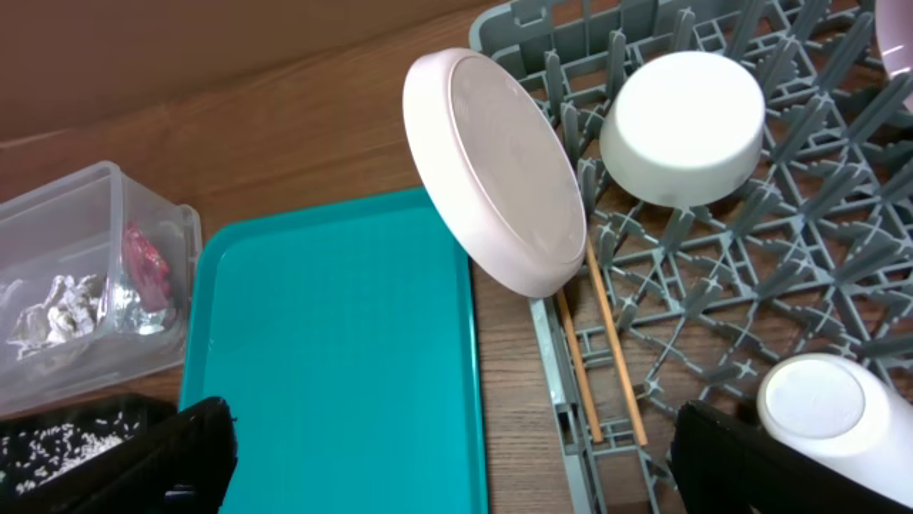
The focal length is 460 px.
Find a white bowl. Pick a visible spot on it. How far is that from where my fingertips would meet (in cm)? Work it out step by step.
Where the fingertips would meet: pixel (451, 425), depth: about 9.5 cm
White bowl: pixel (682, 122), depth: about 32.6 cm
Ahead = object depth - fingertip depth = 32.6 - 9.5 = 23.1 cm
Right of the fingertips: about 16.3 cm
Down from the fingertips: about -12.9 cm
Total distance = sqrt(ahead^2 + right^2 + down^2) = sqrt(23.1^2 + 16.3^2 + (-12.9)^2) = 31.1 cm
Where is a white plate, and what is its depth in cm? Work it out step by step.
Location: (491, 170)
Opposite edges: (427, 56), (563, 283)
Size in the image = sqrt((563 - 427)^2 + (283 - 56)^2) = 265 px
Physical size: about 16.3 cm
Depth = focal length * physical size / size in the image = 460 * 16.3 / 265 = 28.3 cm
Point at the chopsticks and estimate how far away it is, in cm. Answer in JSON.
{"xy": [616, 347], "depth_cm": 35.1}
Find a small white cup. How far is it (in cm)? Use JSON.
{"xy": [813, 407], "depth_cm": 23.8}
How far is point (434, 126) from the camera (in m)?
0.254
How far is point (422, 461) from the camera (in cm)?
38.7
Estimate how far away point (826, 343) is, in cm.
32.8
